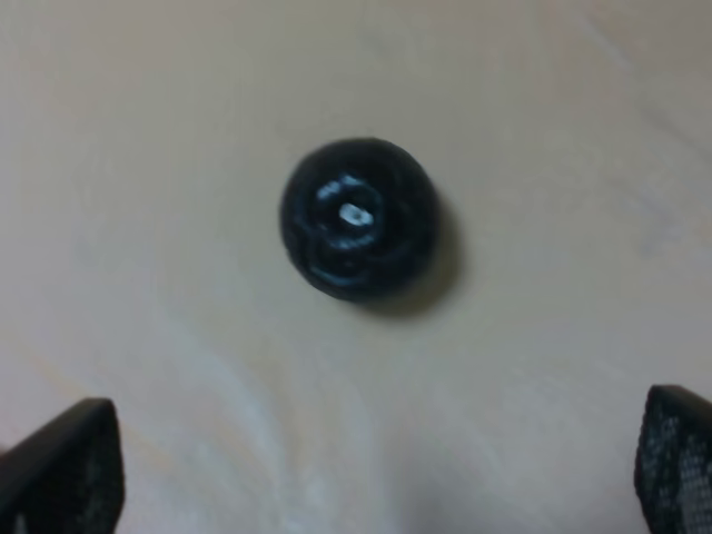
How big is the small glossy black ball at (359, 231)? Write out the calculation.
Physical size ≈ 5.6 cm
Opposite edges: (359, 139), (359, 300)
Size in pixels = 300 − 139 = 161 px
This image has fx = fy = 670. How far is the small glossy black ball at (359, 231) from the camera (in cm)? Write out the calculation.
Distance = focal length × physical size / size in pixels = 670 × 5.6 / 161 = 23.3 cm
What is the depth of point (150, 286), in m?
0.28
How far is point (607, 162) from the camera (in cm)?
26.6
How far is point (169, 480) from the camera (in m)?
0.28
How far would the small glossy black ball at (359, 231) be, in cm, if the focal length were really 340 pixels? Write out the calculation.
Distance = focal length × physical size / size in pixels = 340 × 5.6 / 161 = 11.8 cm
